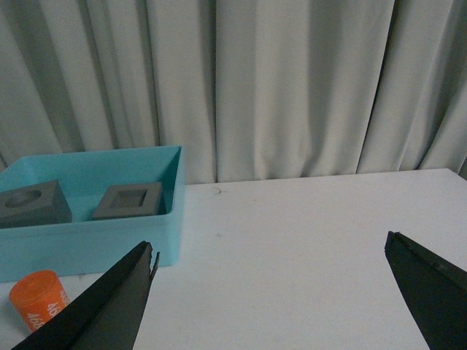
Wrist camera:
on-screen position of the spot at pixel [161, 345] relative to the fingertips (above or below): below
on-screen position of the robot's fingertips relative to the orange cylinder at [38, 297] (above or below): above
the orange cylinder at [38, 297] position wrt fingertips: 21.3 cm to the left; 18.9 cm down; 12.2 cm forward
